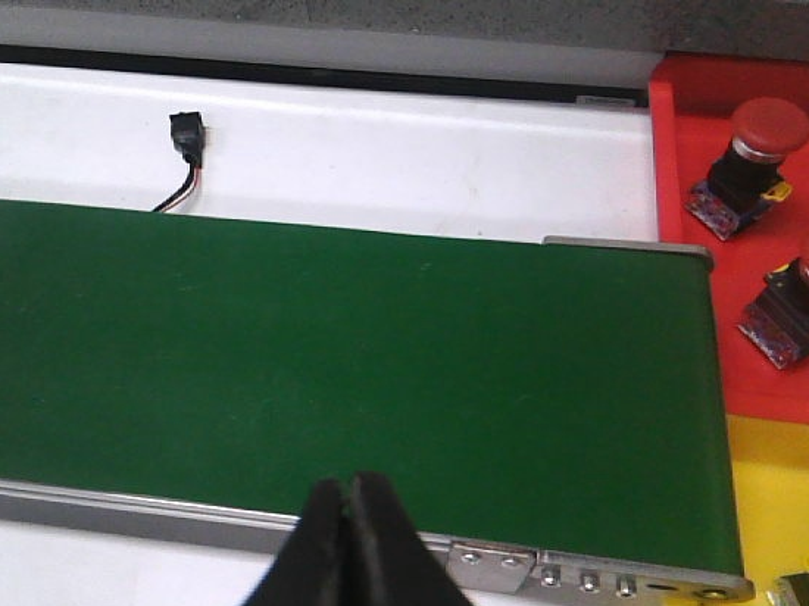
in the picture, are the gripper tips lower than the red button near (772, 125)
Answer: Yes
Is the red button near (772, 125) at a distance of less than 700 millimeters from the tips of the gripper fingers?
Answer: Yes
